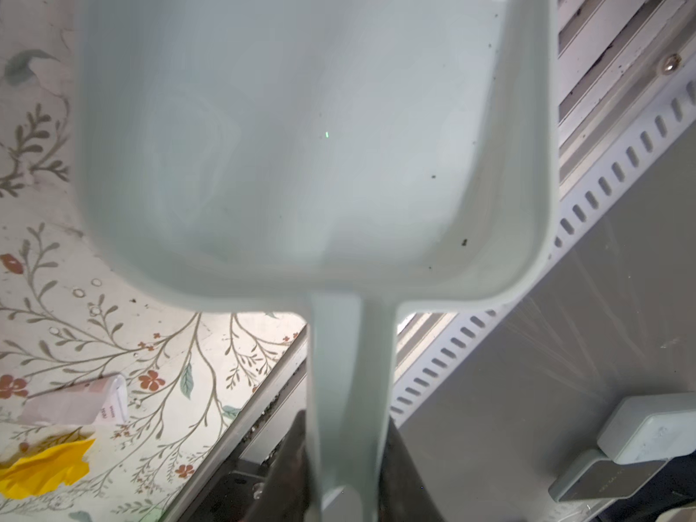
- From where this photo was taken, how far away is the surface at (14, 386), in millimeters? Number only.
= 176
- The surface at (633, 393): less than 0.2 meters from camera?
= No.
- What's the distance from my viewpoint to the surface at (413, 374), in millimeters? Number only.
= 242
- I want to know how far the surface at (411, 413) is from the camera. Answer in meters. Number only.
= 0.263
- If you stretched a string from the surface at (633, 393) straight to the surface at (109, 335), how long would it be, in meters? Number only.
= 0.493
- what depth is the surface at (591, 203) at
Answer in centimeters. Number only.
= 21.0
